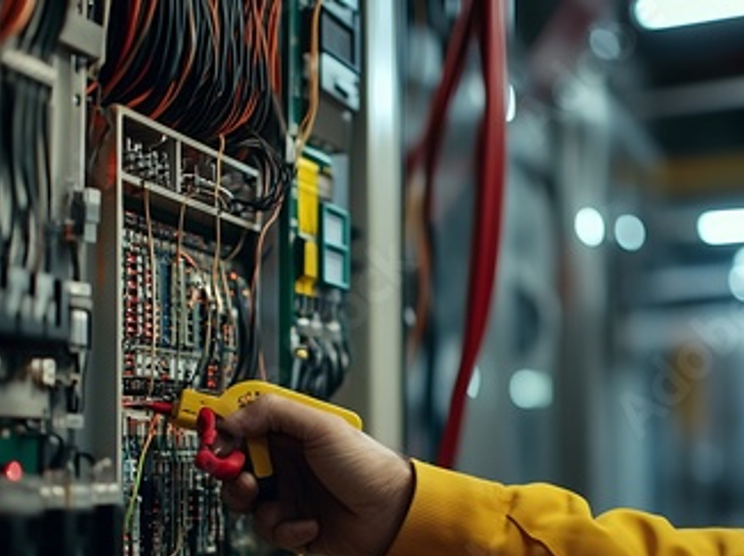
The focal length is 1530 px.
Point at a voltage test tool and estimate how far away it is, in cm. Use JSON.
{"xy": [225, 406], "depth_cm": 115.8}
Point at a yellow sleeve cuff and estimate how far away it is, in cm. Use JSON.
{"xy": [447, 529], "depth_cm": 120.4}
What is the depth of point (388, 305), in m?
1.577
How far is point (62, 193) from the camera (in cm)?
108.8
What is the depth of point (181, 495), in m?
1.252
